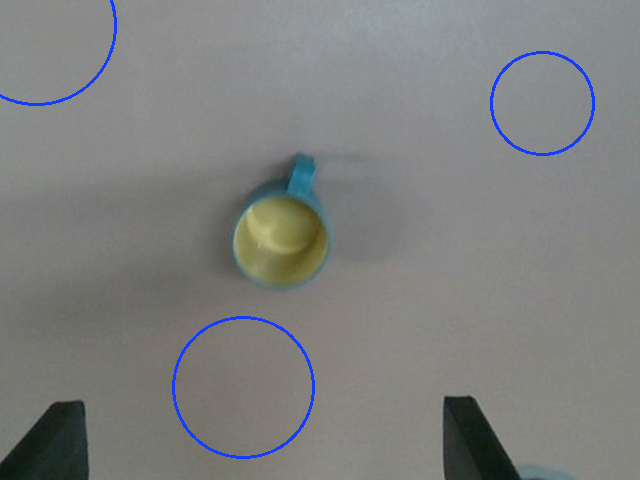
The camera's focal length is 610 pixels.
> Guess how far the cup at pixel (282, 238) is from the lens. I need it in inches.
About 23.1 in.
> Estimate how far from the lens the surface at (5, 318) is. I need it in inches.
About 24.1 in.
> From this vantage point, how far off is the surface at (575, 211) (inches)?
About 23.3 in.
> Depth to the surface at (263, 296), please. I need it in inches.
About 24.0 in.
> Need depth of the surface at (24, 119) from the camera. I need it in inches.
About 22.1 in.
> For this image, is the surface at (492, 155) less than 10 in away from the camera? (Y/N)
N.
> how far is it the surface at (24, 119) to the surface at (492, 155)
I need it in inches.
About 17.6 in.
